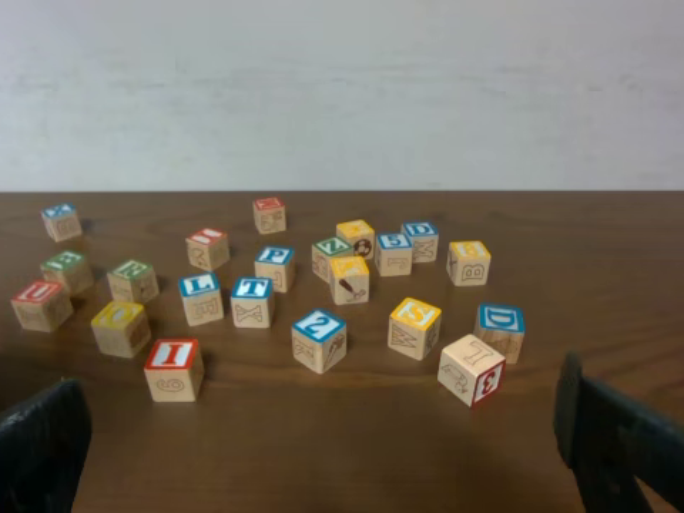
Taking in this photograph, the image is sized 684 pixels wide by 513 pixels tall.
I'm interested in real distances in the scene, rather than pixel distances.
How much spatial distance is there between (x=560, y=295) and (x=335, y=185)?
316mm

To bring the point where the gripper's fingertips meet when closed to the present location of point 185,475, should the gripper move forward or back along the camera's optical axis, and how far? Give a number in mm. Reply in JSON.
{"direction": "forward", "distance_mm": 171}

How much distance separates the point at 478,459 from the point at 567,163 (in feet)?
1.53

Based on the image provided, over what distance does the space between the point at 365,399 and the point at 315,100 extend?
0.39 meters

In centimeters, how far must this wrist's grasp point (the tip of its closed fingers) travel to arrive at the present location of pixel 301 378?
24.6

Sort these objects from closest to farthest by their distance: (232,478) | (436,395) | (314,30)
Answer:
1. (232,478)
2. (436,395)
3. (314,30)

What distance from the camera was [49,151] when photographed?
593mm

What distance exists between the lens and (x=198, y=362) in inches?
12.48

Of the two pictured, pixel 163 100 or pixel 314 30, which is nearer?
pixel 314 30

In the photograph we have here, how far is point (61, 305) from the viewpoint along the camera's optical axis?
0.38 metres

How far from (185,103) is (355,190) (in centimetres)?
24.4

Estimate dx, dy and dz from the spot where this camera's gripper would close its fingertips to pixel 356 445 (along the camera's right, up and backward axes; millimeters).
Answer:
(14, -82, -192)

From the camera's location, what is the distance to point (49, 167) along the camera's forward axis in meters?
0.60

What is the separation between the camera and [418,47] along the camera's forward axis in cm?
53.9

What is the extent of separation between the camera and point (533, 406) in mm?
316

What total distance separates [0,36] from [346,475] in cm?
61.7

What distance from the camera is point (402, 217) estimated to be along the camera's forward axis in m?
0.56

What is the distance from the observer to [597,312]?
0.41 meters

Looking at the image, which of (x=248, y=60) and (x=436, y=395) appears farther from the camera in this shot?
(x=248, y=60)

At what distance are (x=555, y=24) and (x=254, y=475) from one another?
553 mm

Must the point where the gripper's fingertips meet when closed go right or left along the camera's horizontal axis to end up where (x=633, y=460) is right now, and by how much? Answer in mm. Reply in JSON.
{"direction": "right", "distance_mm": 53}

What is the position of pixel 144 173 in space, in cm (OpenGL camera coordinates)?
(-26.8, 11.3, -61.2)

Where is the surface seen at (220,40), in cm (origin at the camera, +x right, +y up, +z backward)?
(-14.3, 25.2, -53.0)

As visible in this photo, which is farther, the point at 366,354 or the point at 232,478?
the point at 366,354

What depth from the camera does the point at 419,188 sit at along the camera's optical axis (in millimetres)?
630

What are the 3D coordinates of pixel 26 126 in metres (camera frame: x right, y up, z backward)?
(-0.411, 0.170, -0.576)

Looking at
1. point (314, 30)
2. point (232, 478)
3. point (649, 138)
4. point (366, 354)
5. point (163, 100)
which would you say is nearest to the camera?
point (232, 478)
